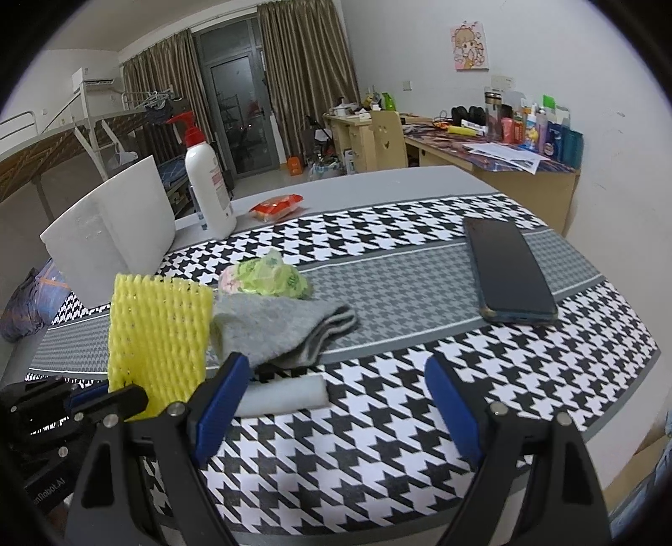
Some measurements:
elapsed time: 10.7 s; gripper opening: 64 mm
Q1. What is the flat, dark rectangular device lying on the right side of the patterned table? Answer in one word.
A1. Phone

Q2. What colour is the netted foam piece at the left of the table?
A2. The netted foam piece is yellow.

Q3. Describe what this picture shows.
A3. A gripper reaches over a table with a black-and-white patterned cover holding various small items, in a room with a bunk bed, a desk and curtains behind.

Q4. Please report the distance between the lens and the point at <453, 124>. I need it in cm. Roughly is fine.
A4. 97 cm

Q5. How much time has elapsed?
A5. 10.7 seconds

